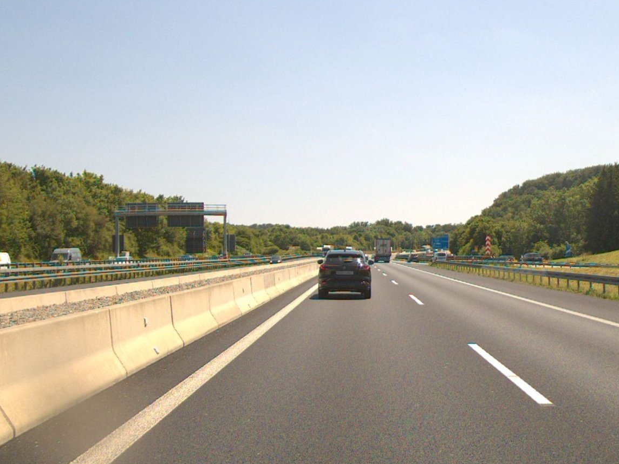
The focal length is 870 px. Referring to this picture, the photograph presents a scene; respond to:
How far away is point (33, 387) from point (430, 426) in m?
3.57

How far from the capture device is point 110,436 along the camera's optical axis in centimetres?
733

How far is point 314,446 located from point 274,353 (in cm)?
639

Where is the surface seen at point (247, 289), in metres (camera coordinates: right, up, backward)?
(-1.61, -1.45, -22.96)

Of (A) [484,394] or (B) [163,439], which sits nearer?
(B) [163,439]

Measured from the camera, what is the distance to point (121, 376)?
1040 cm

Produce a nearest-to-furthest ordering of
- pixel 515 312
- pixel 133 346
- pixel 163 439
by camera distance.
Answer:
1. pixel 163 439
2. pixel 133 346
3. pixel 515 312

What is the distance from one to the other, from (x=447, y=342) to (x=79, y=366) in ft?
23.7

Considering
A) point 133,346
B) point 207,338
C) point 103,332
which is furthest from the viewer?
point 207,338

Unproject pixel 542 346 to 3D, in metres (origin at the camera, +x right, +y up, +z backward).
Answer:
(3.86, -1.81, -14.20)

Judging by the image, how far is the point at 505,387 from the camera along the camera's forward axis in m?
9.80

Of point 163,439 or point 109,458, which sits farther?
point 163,439

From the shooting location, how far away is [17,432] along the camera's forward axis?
23.9 ft

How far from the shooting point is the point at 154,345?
12.4m

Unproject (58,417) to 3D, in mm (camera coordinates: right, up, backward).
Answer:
(-2294, -1622, -8206)

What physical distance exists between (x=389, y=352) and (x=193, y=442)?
667cm

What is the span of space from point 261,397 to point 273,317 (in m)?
11.0

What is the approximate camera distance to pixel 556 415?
26.6 feet

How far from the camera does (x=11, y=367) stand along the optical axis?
768cm

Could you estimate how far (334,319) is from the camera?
64.2ft

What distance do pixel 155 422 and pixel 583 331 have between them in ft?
37.0

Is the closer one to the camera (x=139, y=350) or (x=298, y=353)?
(x=139, y=350)

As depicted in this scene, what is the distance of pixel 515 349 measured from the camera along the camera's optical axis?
13.5m
